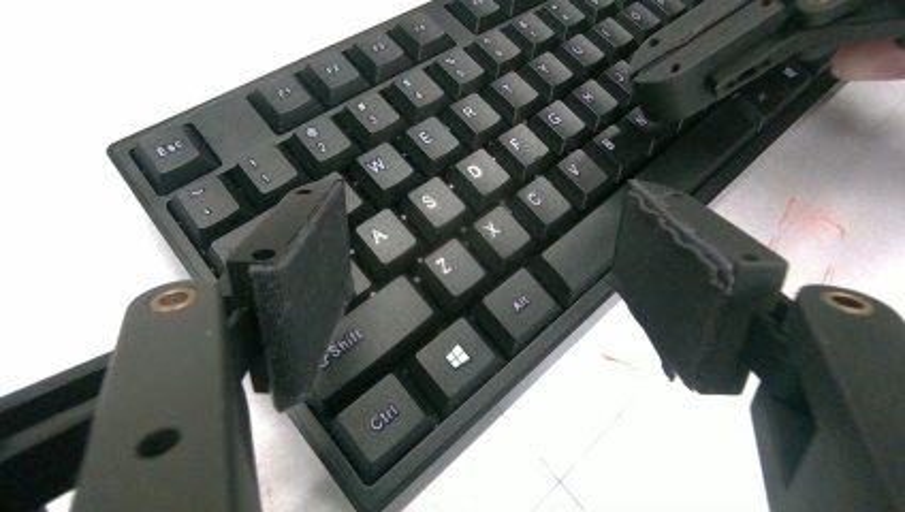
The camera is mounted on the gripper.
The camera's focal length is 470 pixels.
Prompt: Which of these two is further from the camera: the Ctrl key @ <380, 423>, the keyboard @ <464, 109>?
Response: The keyboard.

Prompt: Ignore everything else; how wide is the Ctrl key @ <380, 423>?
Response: 1.9 cm.

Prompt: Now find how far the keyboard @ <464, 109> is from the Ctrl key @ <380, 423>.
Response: 10.1 cm.

